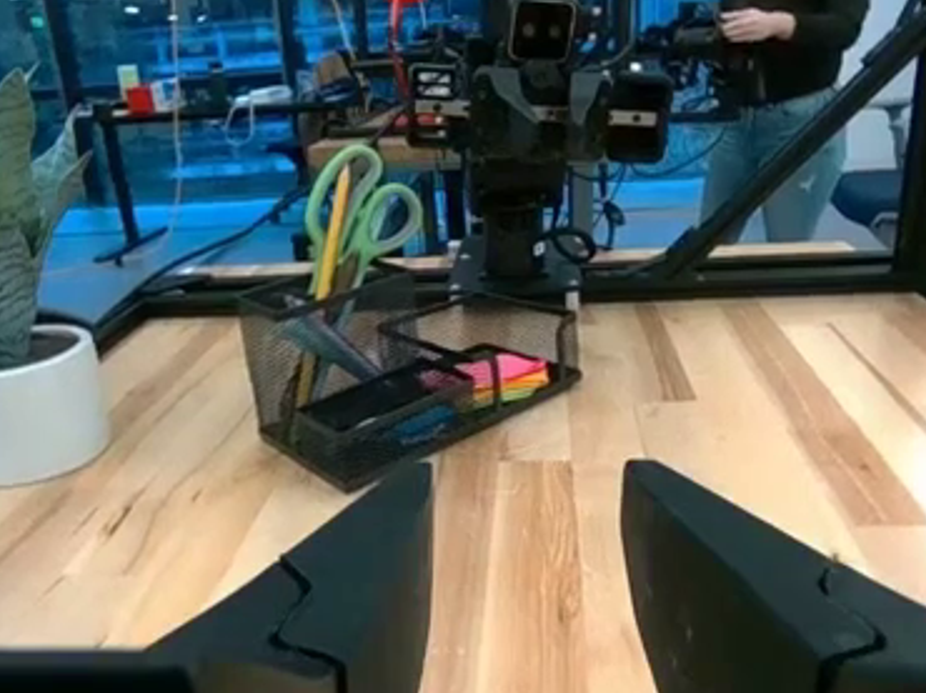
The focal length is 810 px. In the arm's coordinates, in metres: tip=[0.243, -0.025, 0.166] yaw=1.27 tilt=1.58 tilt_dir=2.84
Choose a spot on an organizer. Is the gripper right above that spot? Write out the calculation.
Organizer: at (404, 391)
Where the gripper would land: below the image
Gap right in the image ≈ -0.052 m
Gap up in the image ≈ 0.387 m
Image right, in the arm's axes = (cos(yaw), sin(yaw)) = (cos(1.27), sin(1.27)) = (0.296, 0.955)
Image up, in the arm's axes = (-sin(yaw), cos(yaw)) = (-0.955, 0.296)
Move = gap right · image right + gap up · image up = -0.052 · (0.296, 0.955) + 0.387 · (-0.955, 0.296) = (-0.385, 0.065) m
New position = tip + move = (0.243, -0.025) + (-0.385, 0.065) = (-0.142, 0.040) m
Distance to move = √((-0.385)² + 0.065²) = 0.390 m
Lined up (within 0.02 m)? 0.390 ≥ 0.02, so no
